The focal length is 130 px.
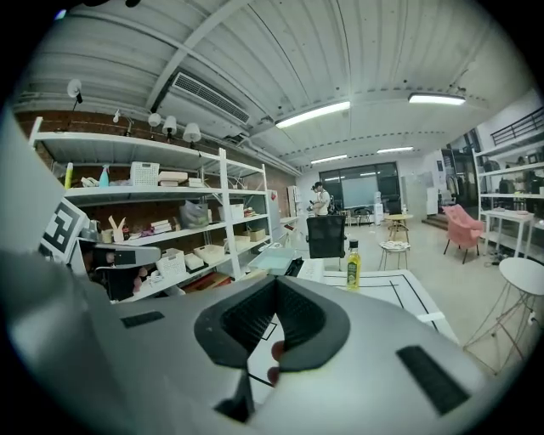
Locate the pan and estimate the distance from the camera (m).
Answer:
(274,258), 0.617 m

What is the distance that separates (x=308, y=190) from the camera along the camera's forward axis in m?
5.32

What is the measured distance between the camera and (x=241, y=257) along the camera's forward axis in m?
2.59

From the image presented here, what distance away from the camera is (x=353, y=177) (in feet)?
15.81

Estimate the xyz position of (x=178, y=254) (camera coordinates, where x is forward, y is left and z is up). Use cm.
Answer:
(103.0, 91.5, -38.2)

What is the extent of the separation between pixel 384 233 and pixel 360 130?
3011mm

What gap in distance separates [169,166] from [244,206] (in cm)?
160.4

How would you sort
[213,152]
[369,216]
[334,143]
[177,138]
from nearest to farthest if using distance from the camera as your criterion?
[177,138] → [213,152] → [334,143] → [369,216]

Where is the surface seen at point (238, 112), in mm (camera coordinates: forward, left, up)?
(1646, 566, 1582)

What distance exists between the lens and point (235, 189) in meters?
1.86

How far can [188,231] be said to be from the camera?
112.6 centimetres

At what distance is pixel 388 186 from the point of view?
418.0cm

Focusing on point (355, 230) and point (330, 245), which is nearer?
point (330, 245)

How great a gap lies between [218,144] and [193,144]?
3.966 feet

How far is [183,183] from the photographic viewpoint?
118.0 cm

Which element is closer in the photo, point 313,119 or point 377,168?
point 313,119

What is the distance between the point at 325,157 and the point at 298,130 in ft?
5.39

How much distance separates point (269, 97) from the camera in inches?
64.93
